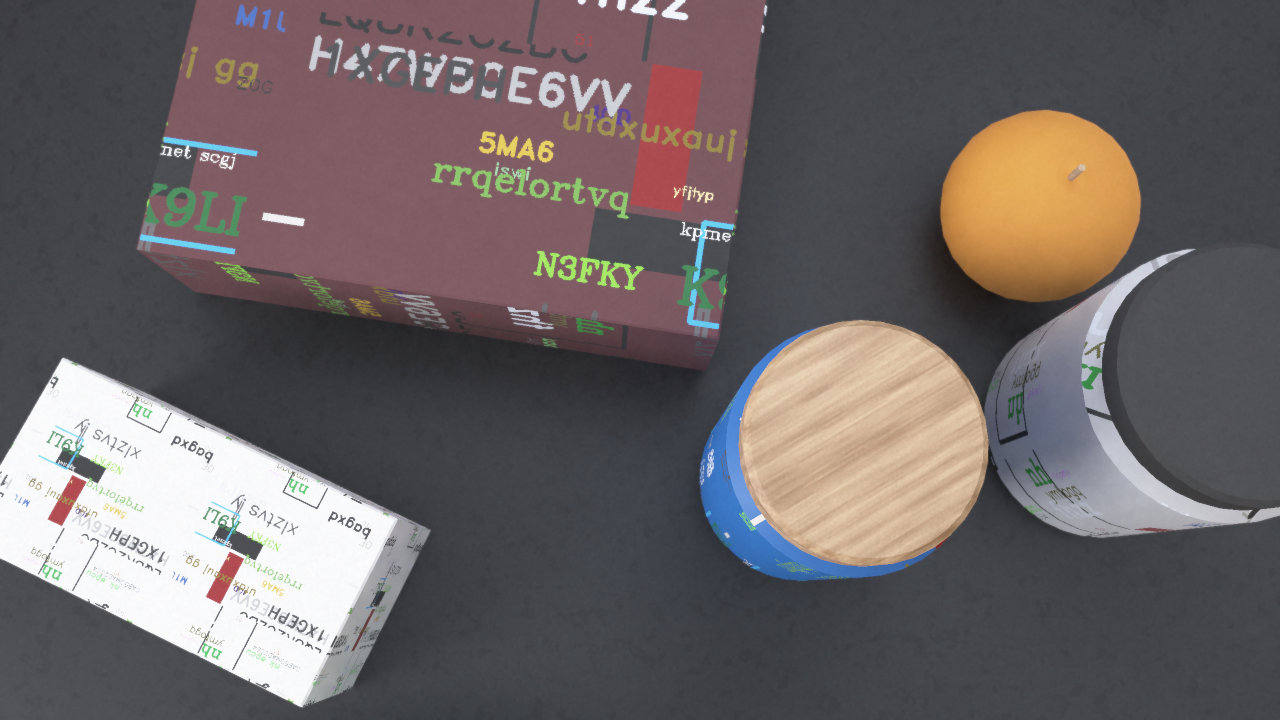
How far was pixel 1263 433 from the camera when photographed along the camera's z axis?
34.6 centimetres

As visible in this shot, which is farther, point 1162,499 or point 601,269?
point 601,269

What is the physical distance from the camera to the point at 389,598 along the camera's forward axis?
436 mm

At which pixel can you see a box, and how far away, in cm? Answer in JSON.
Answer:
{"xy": [201, 536], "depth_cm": 38.2}

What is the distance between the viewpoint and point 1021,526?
46.3 centimetres

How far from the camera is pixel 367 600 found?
15.65 inches

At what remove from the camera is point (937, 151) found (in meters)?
0.491

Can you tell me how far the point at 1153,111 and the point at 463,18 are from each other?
0.285 metres

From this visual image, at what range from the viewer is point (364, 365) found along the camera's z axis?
18.45 inches

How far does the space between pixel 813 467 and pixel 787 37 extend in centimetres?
23.4

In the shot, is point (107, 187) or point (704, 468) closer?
point (704, 468)

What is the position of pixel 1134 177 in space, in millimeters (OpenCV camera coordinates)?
(179, -66, 433)

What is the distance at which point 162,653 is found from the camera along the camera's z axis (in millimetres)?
446

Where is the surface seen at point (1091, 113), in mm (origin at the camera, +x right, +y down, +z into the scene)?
(187, -102, 496)

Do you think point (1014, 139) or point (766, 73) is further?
point (766, 73)

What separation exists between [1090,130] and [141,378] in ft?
1.210

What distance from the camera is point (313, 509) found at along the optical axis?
385mm

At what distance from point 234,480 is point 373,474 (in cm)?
8.0
